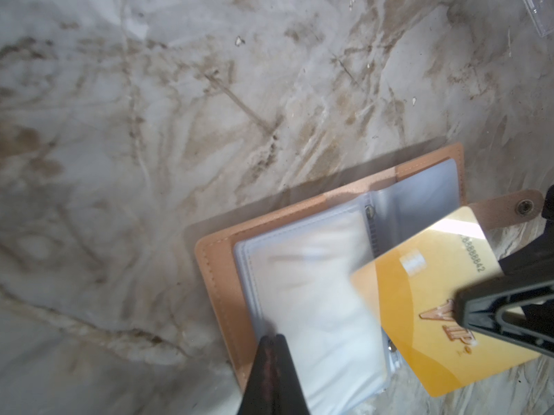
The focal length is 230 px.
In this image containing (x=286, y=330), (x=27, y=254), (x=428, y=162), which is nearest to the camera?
(x=27, y=254)

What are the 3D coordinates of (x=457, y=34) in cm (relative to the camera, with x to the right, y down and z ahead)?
(11.1, -9.9, 15.0)

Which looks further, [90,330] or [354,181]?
[354,181]

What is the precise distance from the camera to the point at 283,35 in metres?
0.102

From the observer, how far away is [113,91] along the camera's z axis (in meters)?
0.078

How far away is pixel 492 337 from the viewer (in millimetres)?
102

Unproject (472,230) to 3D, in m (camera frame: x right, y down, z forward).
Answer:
(0.082, 0.009, 0.099)

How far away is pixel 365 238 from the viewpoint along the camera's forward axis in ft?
0.376

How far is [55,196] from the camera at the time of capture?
7.2 cm

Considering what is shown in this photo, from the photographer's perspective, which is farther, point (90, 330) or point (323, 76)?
point (323, 76)

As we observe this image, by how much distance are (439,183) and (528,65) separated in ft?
0.461

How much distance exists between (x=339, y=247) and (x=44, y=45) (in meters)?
0.123

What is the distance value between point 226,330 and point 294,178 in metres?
0.066

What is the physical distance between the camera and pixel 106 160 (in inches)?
3.04

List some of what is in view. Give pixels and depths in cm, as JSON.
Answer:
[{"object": "peach-pink card holder", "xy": [217, 273], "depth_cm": 9.0}]

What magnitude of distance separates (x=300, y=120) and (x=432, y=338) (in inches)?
4.50

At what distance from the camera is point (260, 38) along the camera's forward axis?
0.098 metres

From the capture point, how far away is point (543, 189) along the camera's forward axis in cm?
20.2
